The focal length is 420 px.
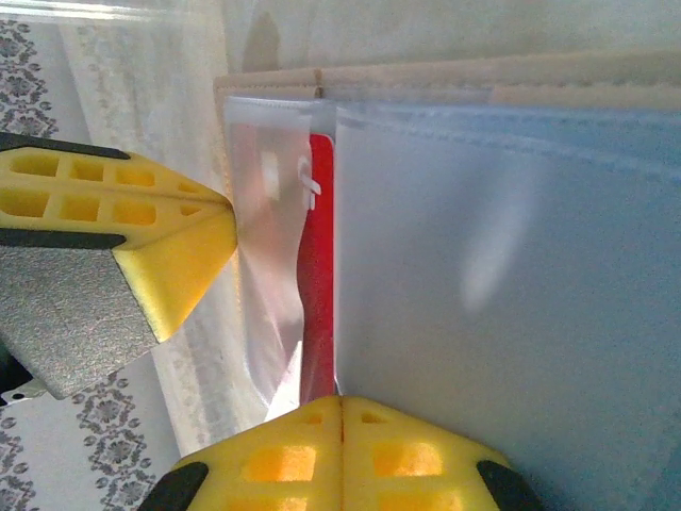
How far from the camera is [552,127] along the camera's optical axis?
52mm

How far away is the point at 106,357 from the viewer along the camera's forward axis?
113mm

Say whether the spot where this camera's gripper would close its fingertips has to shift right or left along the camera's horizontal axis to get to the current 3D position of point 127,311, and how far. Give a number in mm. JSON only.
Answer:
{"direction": "left", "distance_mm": 55}

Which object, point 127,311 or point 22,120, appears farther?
point 22,120

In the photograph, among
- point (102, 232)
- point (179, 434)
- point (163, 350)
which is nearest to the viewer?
point (102, 232)

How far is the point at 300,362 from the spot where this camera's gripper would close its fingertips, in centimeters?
2.1

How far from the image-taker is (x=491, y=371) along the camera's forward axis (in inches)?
2.68

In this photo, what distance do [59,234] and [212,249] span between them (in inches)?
1.52

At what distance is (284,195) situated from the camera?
0.097 m

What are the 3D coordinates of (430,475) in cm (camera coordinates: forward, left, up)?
(6.2, -1.3, -3.2)

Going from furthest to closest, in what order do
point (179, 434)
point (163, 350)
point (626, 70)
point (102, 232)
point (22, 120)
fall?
1. point (22, 120)
2. point (179, 434)
3. point (163, 350)
4. point (102, 232)
5. point (626, 70)

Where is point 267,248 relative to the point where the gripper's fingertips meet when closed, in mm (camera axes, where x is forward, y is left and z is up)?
(17, 20, 38)

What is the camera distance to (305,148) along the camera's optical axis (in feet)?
0.286

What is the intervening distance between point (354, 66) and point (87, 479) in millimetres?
673

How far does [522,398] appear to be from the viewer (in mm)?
64

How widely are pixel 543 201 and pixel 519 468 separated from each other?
44mm

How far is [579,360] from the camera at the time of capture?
0.183 ft

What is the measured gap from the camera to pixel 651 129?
0.144ft

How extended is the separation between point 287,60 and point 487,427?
9.1 cm

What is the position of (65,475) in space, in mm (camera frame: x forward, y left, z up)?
(545, 363, -283)

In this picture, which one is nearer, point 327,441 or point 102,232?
point 327,441

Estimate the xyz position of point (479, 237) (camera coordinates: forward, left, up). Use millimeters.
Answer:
(65, -21, 3)

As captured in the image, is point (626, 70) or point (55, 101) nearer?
point (626, 70)

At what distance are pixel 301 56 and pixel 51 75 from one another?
2.325 feet

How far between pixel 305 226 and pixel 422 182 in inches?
1.20

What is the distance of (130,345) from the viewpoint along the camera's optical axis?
113 millimetres

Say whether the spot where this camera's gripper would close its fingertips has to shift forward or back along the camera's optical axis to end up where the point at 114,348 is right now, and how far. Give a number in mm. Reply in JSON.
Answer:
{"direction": "forward", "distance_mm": 19}
